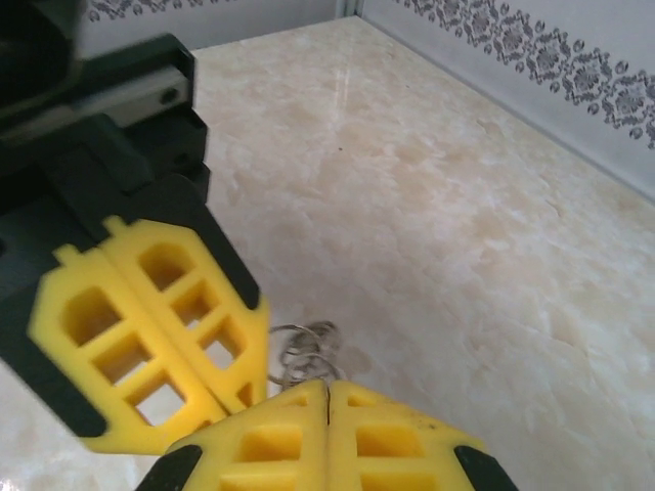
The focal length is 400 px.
1. How far into the scene is the spot at pixel <135, 390>, counting from the camera?
0.087 m.
2. Please report the distance between the lens and the spot at pixel <603, 124>.
0.522 m.
3. camera to the spot at pixel <388, 358> distance pls
0.324 m.
